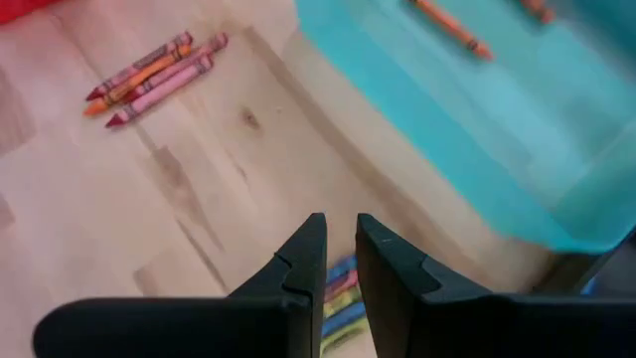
Which half of the photo would a careless crop have to discard to lose the part of the teal tray at 518,120, left or right? Format: JSON
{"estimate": "right"}
In a left-right flipped copy of this image, is the orange crayon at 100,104 to the right or left of the gripper? Format: JSON
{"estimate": "right"}
